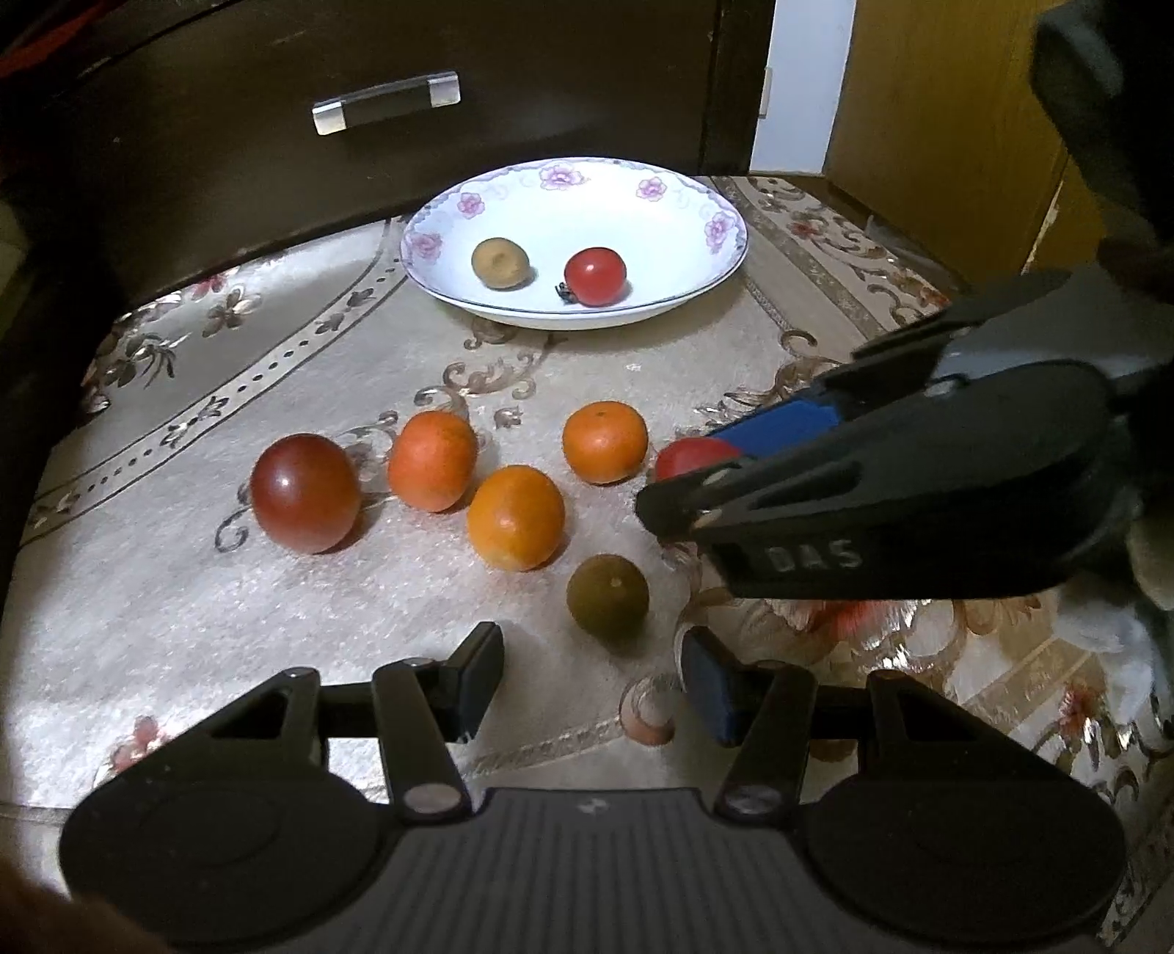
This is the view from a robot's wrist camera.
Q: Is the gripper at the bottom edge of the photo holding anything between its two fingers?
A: No, the gripper at the bottom edge isn't holding anything.
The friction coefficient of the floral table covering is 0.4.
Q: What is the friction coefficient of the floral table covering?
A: The friction coefficient of the floral table covering is 0.4.
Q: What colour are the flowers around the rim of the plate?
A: The flowers on the plate's rim are pinkish purple.
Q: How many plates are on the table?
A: One plate
